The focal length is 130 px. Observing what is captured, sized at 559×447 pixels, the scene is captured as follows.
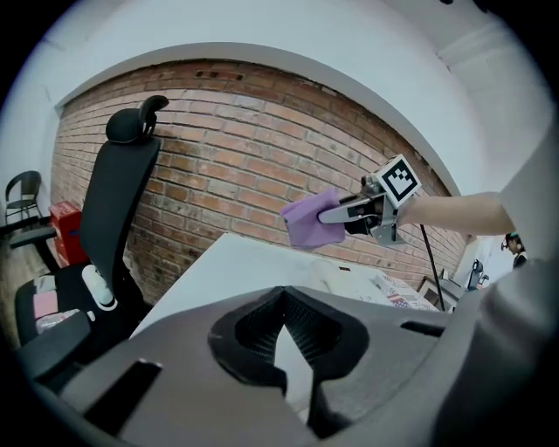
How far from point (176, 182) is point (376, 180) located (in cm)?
63.5

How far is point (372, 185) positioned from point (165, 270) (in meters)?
0.857

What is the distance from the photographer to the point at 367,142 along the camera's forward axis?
47.1cm

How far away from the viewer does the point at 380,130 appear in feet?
1.510

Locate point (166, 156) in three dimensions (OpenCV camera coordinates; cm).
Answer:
(-46.3, -26.6, 40.2)

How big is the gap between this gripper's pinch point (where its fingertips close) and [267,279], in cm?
22.1

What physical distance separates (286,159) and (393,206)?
15.23 inches

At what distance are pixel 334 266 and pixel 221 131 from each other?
22.69 inches

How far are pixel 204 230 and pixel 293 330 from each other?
20.27 inches

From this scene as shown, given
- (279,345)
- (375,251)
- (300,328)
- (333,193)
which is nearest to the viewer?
(300,328)

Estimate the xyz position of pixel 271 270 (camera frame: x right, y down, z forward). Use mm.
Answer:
(-27, 135, 357)

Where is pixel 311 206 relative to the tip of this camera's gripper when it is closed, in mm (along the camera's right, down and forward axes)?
(51, -84, 140)

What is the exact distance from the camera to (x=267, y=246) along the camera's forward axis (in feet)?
1.639

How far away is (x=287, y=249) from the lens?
0.539 m

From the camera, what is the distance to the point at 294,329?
83mm

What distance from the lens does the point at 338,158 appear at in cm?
47.7

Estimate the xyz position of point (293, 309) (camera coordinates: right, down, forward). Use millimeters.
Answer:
(9, 67, 90)

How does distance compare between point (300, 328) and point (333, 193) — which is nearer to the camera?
point (300, 328)

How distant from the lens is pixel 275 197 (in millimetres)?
490

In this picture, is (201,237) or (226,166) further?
(201,237)

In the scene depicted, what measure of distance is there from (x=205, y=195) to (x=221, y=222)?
0.387 feet

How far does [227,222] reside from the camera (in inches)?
19.30

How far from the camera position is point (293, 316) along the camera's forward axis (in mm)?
87

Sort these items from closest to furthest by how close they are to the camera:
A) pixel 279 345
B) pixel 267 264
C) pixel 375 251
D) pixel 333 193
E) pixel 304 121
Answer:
1. pixel 279 345
2. pixel 333 193
3. pixel 267 264
4. pixel 304 121
5. pixel 375 251

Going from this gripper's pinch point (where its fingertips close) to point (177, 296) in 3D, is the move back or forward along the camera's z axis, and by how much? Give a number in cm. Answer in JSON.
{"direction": "forward", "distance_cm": 6.0}

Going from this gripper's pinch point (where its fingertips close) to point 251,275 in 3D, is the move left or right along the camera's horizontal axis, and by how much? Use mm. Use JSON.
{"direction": "left", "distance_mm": 80}

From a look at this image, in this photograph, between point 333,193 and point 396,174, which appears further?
point 333,193
